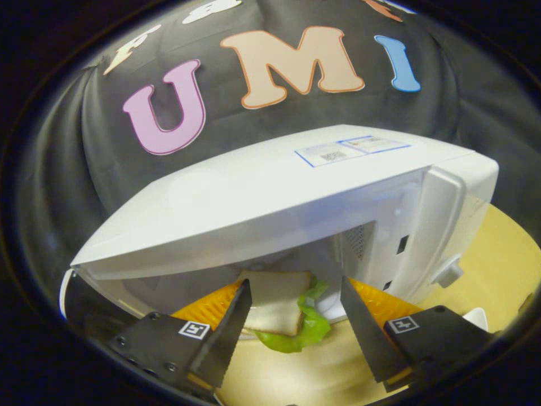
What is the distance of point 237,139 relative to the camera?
457 millimetres

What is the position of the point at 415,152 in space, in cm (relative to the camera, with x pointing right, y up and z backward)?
(11.2, 4.7, -10.2)

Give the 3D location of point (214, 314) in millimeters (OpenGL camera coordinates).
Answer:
(-37, -75, -85)

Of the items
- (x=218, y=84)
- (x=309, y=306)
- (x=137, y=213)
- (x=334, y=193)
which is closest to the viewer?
(x=334, y=193)

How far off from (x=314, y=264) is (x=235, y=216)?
224mm

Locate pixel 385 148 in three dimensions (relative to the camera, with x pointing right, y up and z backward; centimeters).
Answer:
(9.7, 5.5, -12.4)

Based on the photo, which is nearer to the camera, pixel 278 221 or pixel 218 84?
pixel 278 221

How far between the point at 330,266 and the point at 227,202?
22.0 centimetres

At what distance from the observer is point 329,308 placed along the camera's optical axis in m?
0.197

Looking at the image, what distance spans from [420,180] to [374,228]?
0.158 ft

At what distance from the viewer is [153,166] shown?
475 mm

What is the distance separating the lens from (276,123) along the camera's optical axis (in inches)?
17.30

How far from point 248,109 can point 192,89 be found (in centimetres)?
18.2

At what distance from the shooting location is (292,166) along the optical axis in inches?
5.25

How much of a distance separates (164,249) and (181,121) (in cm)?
47.6

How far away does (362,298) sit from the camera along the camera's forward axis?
0.304ft

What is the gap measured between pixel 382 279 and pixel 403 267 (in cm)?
2.6

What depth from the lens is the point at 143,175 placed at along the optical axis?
483 mm

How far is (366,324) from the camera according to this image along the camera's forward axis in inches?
2.71

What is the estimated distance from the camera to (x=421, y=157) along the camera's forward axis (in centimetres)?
9.2

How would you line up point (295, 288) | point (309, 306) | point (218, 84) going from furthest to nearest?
point (218, 84) → point (295, 288) → point (309, 306)

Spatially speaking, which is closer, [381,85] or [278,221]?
[278,221]

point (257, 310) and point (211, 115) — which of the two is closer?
point (257, 310)
